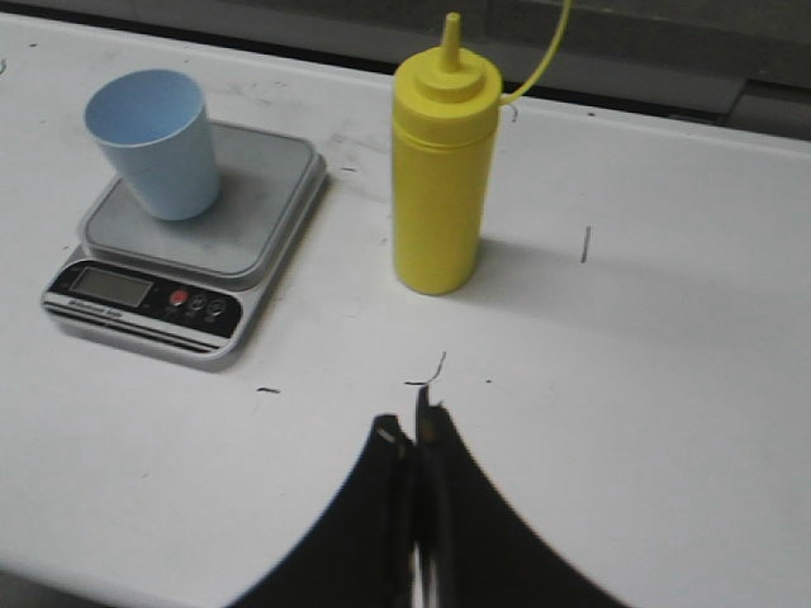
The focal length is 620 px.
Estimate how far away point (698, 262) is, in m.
0.480
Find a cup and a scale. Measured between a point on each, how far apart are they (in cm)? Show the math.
Cup: pixel (147, 120), depth ≈ 43.5 cm
Scale: pixel (167, 290), depth ≈ 44.0 cm
Offset in the image plane ≈ 11.8 cm
Depth offset = 44.0 - 43.5 = 0.5 cm
Straight-line distance = √(offset in the image plane² + depth offset²) = √(11.8² + 0.5²) = 11.8 cm
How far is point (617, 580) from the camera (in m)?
0.350
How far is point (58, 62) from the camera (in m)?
0.631
